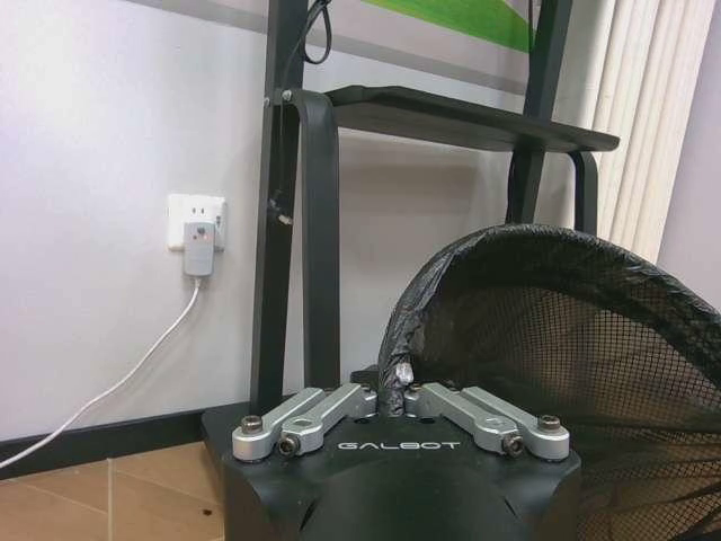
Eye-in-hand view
1. Between the spot at 267,392 and the spot at 639,81, which is further from where the shot was taken?
a. the spot at 267,392
b. the spot at 639,81
b.
2. Between the bin at 542,338 and the spot at 570,150, which is further from where the shot was taken?
a. the spot at 570,150
b. the bin at 542,338
a.
3. Between the spot at 159,365 and the spot at 543,246, which is further from where the shot was taken?
a. the spot at 543,246
b. the spot at 159,365
b.
